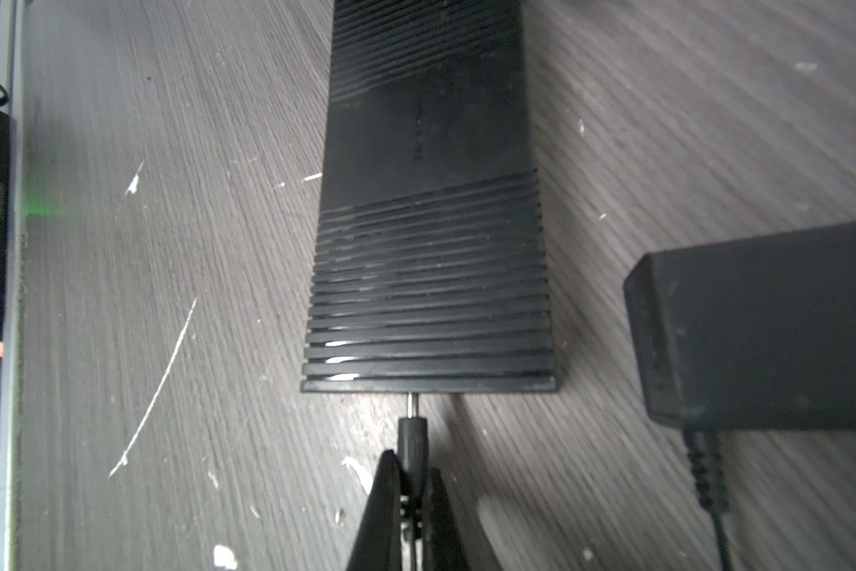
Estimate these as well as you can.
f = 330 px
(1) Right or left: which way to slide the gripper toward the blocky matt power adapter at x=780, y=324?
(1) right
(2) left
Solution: 1
